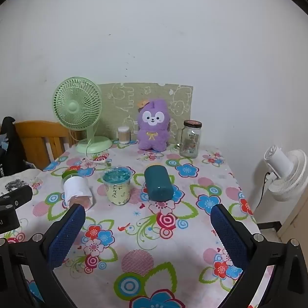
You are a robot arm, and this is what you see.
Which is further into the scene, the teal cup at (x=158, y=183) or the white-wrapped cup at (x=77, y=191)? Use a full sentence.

Comparing the teal cup at (x=158, y=183) with the white-wrapped cup at (x=77, y=191), the object at greater depth is the teal cup.

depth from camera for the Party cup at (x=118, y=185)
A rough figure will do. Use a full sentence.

The Party cup at (x=118, y=185) has a depth from the camera of 33 cm.

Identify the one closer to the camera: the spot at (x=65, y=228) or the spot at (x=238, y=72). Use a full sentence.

Of the spot at (x=65, y=228) and the spot at (x=238, y=72), the shallower in depth is the spot at (x=65, y=228).

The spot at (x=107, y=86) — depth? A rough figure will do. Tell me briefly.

The spot at (x=107, y=86) is at a depth of 65 cm.

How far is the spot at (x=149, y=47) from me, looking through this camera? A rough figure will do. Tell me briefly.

The spot at (x=149, y=47) sits 56 cm from the camera.

